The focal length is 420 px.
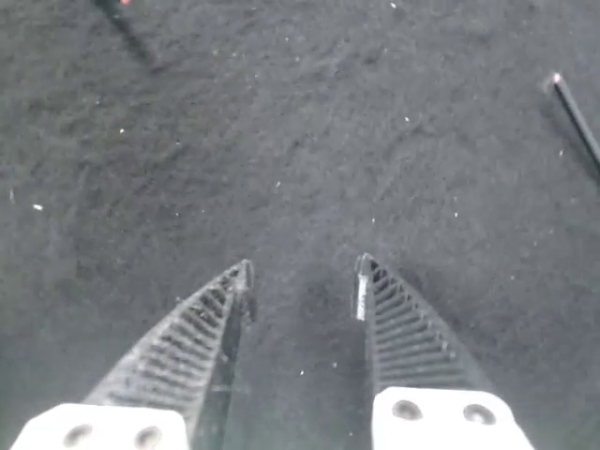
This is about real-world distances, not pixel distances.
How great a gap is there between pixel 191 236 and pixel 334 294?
0.180 feet

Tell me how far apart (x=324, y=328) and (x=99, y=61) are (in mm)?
128

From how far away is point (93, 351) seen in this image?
0.146 metres

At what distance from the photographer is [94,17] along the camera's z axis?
0.161m

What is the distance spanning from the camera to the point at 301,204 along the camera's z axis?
0.155 m

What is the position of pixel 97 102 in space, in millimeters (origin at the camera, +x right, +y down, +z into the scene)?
(-73, -43, 158)

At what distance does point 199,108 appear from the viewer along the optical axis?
0.519 feet

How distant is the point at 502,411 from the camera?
7.6cm

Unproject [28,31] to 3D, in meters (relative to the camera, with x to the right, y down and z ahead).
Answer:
(-0.100, -0.070, 0.160)

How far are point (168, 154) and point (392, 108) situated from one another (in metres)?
0.085

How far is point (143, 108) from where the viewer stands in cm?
15.8

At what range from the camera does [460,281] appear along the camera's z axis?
152 millimetres

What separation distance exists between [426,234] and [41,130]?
14.5 cm

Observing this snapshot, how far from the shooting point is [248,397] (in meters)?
0.146

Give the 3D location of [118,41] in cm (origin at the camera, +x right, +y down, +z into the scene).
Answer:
(-6.6, -6.6, 16.1)

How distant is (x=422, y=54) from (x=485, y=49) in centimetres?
2.5

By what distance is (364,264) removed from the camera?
12.5 centimetres

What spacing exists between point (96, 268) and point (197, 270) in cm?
3.5
